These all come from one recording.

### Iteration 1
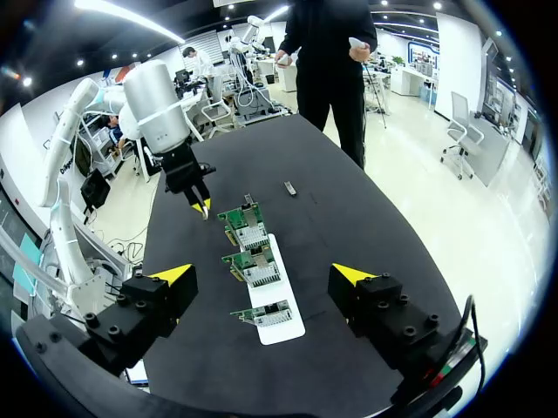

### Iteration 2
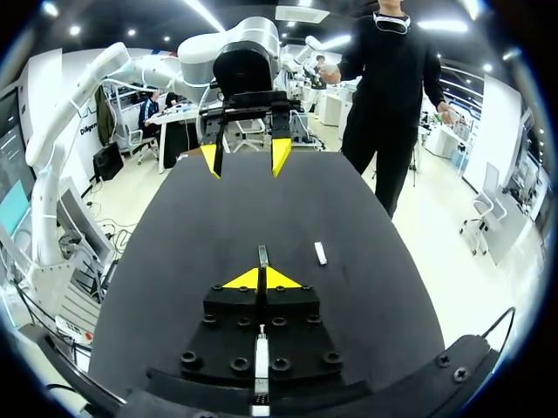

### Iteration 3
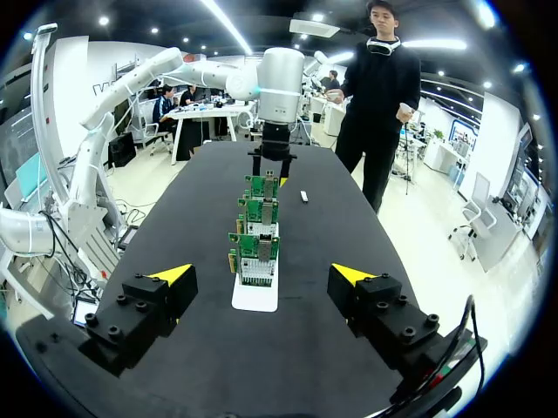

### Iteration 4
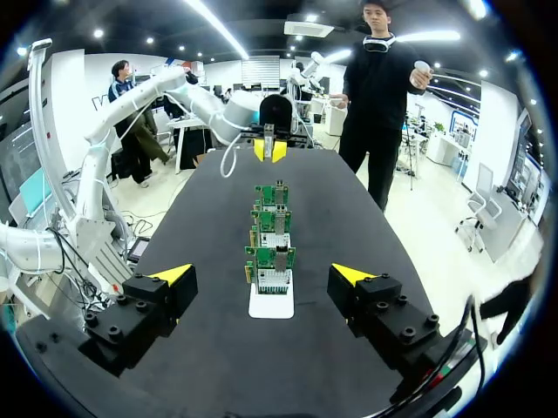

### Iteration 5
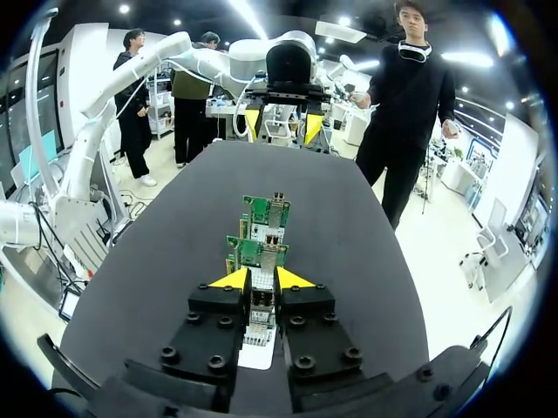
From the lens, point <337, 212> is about 47 centimeters away.
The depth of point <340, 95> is 220 centimeters.
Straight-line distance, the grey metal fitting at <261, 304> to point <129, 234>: 40 centimeters.
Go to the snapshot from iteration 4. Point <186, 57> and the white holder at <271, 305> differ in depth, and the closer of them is the white holder at <271, 305>.
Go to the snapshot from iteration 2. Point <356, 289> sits 28 centimeters from the camera.
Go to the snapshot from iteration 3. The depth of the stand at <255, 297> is 30 centimeters.
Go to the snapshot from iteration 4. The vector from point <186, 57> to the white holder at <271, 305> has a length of 688 centimeters.
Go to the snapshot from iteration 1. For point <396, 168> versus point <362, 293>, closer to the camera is point <362, 293>.
